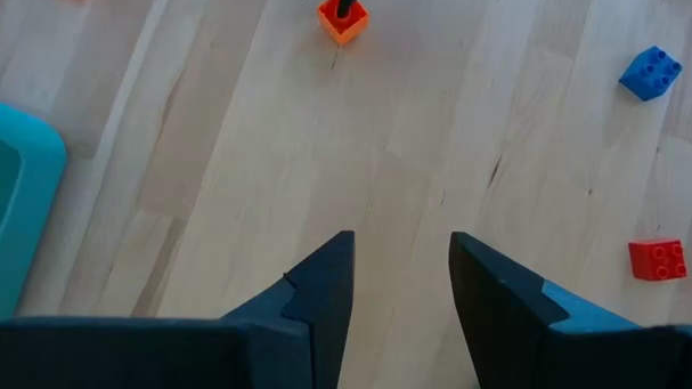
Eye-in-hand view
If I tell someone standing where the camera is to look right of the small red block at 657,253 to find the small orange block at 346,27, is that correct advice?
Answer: no
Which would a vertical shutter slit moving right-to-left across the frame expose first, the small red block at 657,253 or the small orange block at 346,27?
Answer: the small red block
